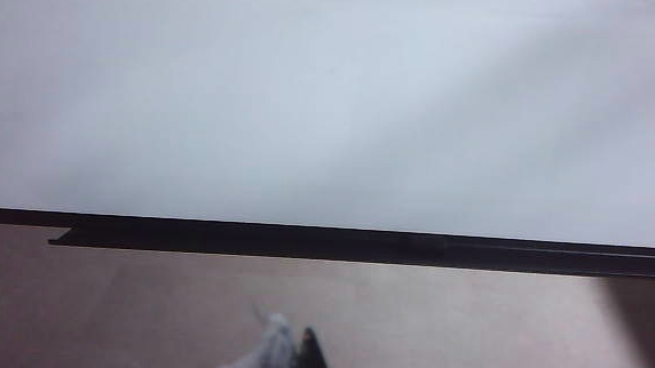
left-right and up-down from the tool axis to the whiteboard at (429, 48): right by 2.7 inches and down by 1.7 inches
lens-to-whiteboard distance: 14.8 inches
